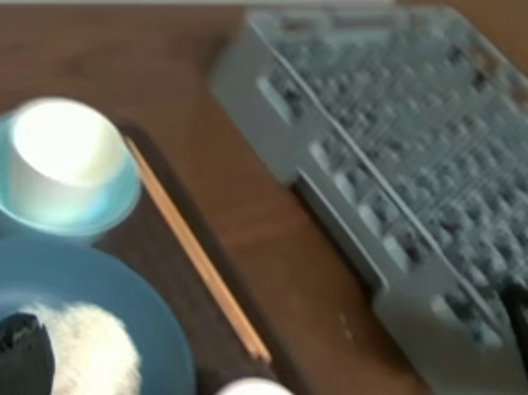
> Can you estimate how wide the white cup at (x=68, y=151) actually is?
7.5 centimetres
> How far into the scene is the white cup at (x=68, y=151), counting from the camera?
43.0 centimetres
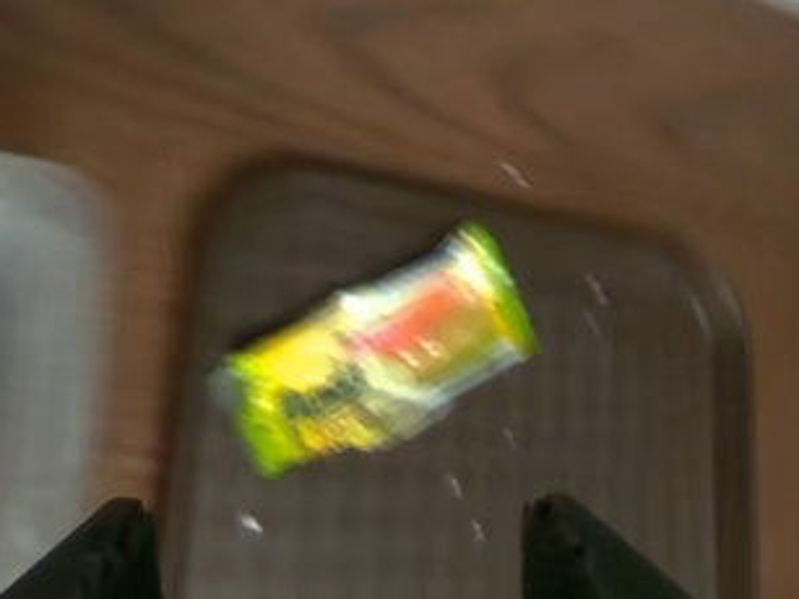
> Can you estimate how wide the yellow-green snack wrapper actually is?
6.9 centimetres
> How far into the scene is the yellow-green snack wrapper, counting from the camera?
34.0 centimetres
